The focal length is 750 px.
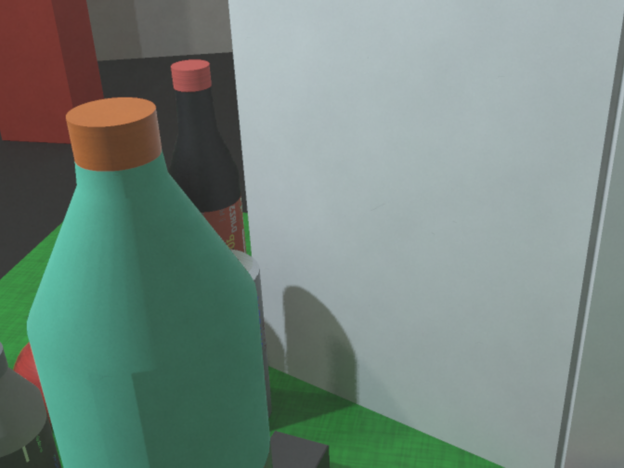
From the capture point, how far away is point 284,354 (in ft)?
2.008

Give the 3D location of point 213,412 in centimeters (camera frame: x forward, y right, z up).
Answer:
(28.2, -3.7, -6.7)

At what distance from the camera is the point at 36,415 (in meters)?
0.453

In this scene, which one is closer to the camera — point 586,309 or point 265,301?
point 586,309

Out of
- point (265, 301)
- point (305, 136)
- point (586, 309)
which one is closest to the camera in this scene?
point (586, 309)

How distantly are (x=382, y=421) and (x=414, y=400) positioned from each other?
0.118 feet

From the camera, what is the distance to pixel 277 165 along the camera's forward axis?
529mm

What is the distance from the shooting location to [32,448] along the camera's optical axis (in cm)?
45.3

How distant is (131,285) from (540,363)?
296 millimetres

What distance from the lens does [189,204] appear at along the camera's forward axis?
0.281 metres

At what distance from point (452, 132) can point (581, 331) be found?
0.466 ft

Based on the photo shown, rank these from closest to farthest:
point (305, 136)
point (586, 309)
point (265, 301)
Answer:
1. point (586, 309)
2. point (305, 136)
3. point (265, 301)

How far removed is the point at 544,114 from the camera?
39.8 cm

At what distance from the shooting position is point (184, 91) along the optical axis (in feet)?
1.958

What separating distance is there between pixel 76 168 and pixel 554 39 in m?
0.246

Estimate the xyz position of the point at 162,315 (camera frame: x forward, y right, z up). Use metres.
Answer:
(0.263, -0.052, -0.028)

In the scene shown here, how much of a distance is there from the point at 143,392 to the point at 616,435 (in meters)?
0.324

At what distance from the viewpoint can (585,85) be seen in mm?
378

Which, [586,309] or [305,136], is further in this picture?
[305,136]

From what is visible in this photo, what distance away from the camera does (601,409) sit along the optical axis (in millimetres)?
456

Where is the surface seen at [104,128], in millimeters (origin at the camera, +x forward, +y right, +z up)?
(249, -68, 34)

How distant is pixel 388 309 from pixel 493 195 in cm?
12.6

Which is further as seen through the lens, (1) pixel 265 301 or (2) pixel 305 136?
(1) pixel 265 301
